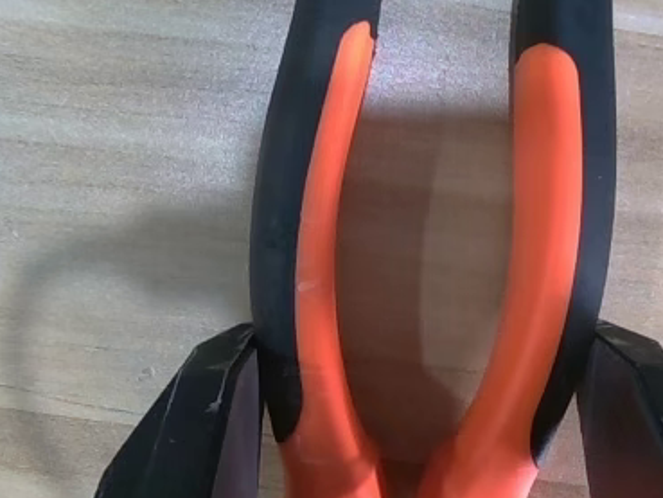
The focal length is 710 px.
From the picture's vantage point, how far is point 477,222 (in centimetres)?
12.1

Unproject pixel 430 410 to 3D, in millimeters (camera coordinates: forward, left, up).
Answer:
(124, -18, -29)

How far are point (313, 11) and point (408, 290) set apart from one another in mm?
48

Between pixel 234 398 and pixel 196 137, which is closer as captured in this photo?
pixel 234 398

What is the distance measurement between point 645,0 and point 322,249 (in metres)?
0.066

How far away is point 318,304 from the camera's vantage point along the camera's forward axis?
0.107 metres

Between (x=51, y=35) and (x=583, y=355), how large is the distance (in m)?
0.099

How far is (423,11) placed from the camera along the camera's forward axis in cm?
11.8

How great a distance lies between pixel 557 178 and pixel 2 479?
0.108 metres

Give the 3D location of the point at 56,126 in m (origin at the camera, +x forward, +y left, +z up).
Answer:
(0.122, 0.045, 0.020)

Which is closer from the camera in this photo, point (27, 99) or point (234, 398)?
point (234, 398)

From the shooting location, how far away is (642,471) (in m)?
0.087

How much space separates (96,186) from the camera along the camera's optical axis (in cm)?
12.2

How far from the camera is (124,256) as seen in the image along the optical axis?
0.123 m

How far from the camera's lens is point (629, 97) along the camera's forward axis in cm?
11.7

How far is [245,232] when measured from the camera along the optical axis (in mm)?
122

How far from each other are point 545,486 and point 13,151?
0.109m

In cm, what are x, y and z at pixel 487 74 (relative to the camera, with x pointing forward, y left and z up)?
(11.8, -2.6, 2.9)

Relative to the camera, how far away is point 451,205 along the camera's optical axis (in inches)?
4.77
